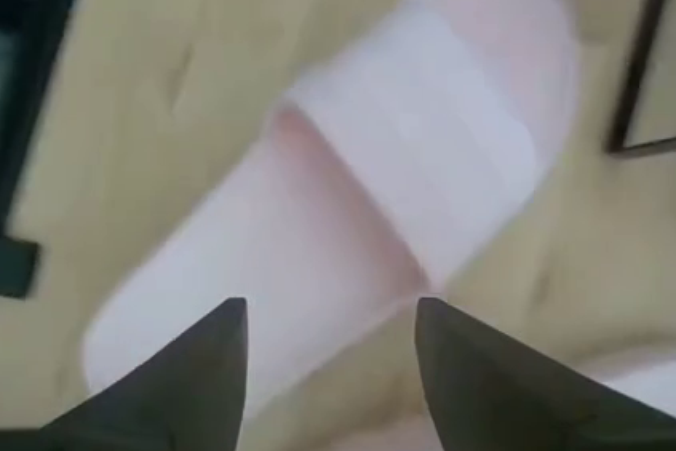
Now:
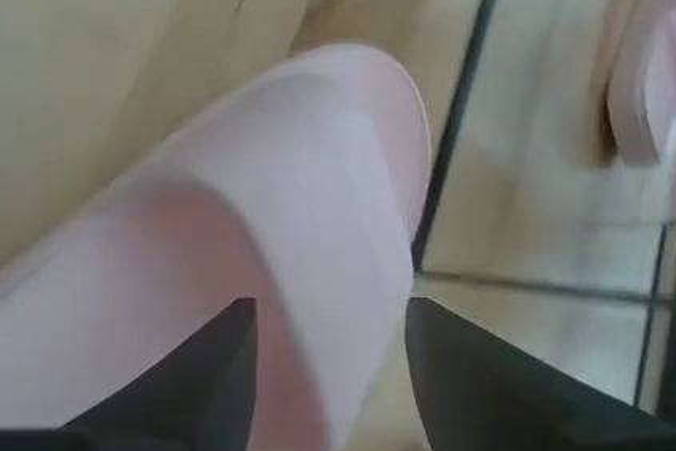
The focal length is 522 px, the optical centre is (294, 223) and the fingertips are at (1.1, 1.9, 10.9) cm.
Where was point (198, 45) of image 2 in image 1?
[340, 9]
